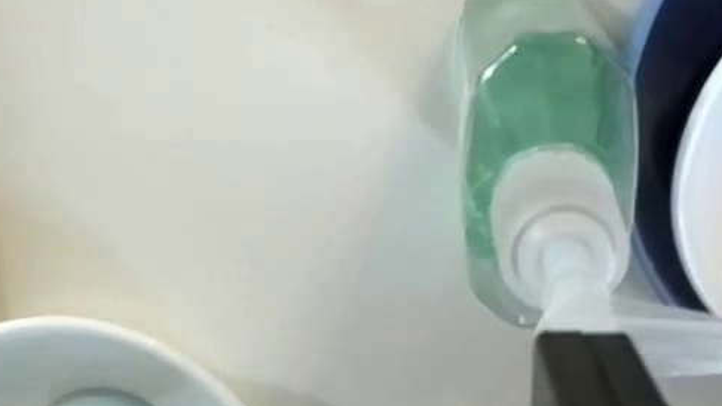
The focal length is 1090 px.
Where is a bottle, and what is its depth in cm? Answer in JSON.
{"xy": [551, 142], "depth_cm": 23.9}
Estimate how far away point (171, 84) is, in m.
0.35
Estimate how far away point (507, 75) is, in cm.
24.7
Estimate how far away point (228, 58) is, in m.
0.35
